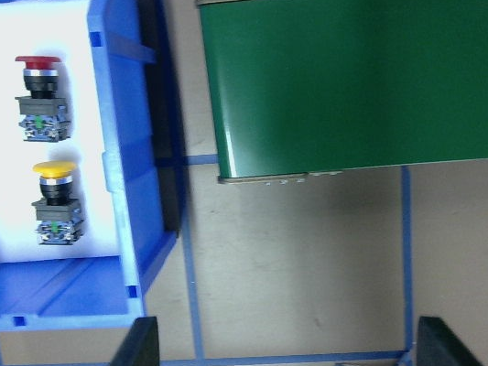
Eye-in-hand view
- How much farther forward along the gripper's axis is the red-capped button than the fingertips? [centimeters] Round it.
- About 23 cm
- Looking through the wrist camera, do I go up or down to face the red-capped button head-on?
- Up
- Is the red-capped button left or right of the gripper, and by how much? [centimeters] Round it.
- Left 21 cm
